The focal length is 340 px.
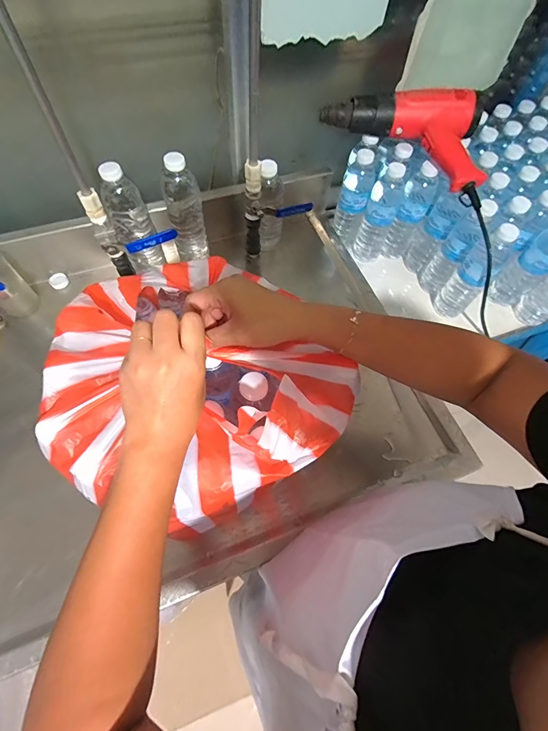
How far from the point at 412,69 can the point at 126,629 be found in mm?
886

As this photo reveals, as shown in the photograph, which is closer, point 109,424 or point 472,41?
point 109,424

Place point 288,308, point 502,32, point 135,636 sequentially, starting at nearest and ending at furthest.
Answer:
point 135,636
point 288,308
point 502,32

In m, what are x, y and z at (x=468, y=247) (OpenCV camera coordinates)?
(0.348, -0.211, 0.607)

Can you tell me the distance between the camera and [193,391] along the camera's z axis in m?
0.284

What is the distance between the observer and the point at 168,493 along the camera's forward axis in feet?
0.917

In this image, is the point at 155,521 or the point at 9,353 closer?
the point at 155,521

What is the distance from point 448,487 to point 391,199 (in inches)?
22.33

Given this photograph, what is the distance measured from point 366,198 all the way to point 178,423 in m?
0.599

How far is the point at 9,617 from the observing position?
46.4cm

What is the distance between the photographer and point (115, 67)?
670 millimetres

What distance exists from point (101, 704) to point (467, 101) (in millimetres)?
854

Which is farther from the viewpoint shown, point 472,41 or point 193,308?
point 472,41

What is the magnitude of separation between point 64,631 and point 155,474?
0.114 m

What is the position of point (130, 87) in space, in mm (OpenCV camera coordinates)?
(-297, -575, 702)

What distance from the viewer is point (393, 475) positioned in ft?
1.710

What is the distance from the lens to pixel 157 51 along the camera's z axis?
67.0 centimetres

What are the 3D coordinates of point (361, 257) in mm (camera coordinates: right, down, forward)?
(196, -242, 757)

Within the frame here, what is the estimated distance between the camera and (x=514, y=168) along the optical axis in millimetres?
661

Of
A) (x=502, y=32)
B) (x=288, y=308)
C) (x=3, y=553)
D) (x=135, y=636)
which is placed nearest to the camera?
(x=135, y=636)

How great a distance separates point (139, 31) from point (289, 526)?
0.913 meters

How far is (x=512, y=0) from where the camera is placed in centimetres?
57.0

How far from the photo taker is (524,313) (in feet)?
2.284
